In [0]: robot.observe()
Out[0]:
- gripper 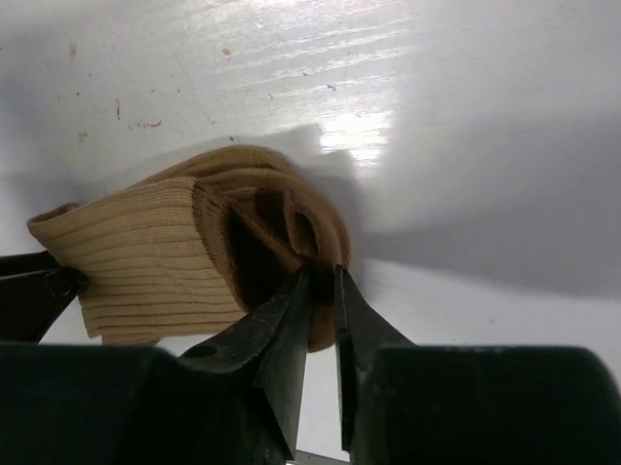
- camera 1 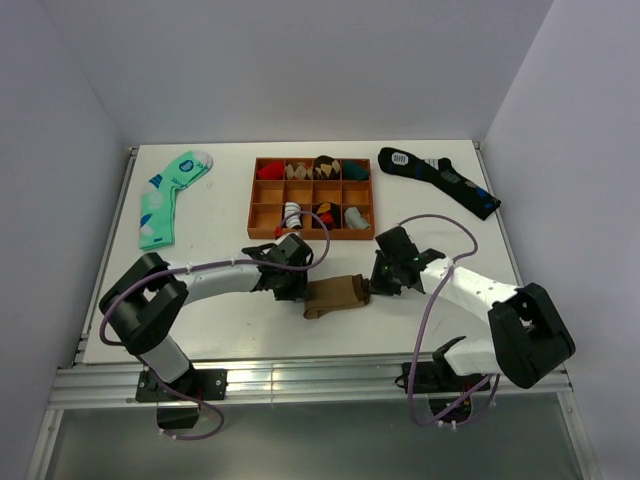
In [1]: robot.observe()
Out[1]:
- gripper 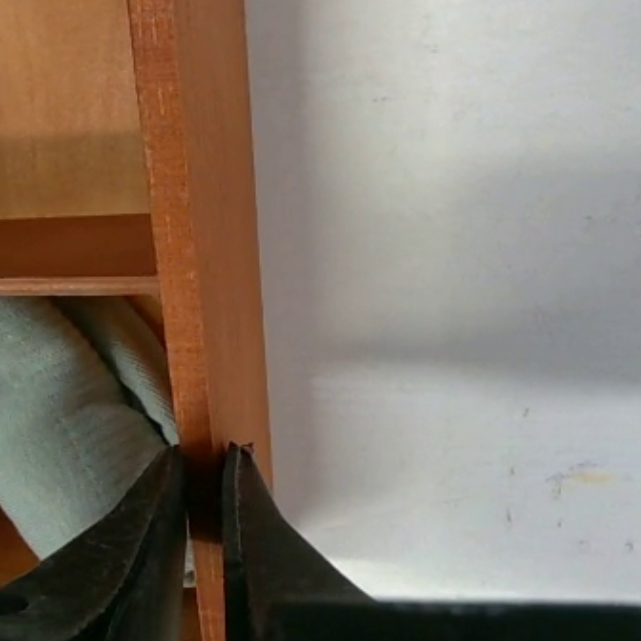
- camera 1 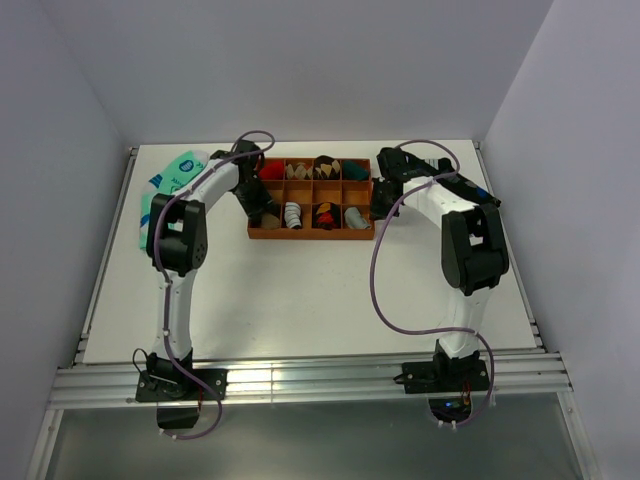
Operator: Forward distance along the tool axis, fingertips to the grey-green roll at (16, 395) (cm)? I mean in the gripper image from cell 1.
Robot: roughly 1.6 centimetres
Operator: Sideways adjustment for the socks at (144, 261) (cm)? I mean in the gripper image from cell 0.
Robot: left 8.1 centimetres
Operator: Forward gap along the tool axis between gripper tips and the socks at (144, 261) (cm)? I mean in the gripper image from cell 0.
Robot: roughly 2.1 centimetres
